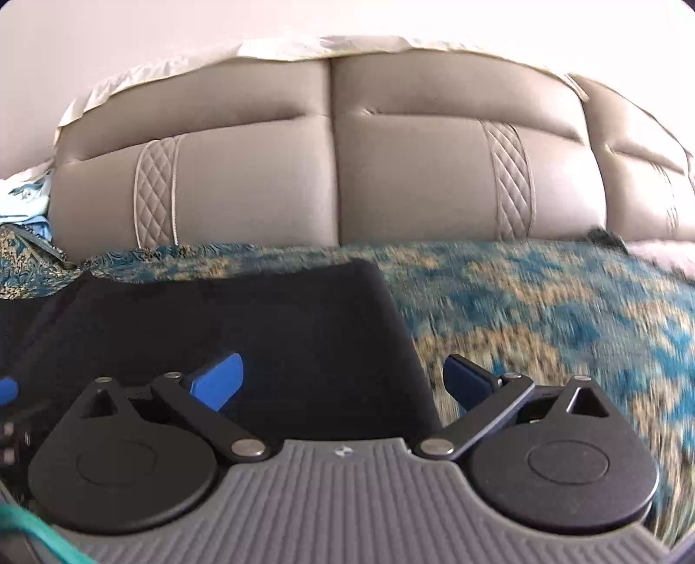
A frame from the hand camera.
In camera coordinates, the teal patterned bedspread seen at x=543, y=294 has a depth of 26.0 centimeters.
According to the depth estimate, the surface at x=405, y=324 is 23.5 centimeters from the camera.
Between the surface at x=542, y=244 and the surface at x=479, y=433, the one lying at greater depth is the surface at x=542, y=244.
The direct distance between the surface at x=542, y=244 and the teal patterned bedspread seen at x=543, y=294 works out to 26.4 centimeters.
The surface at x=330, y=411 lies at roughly 15.7 centimeters from the camera.
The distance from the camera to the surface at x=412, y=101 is 55.6 centimeters.
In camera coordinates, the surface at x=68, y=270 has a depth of 48.9 centimeters.
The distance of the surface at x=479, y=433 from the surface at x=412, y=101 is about 62.8 centimeters.
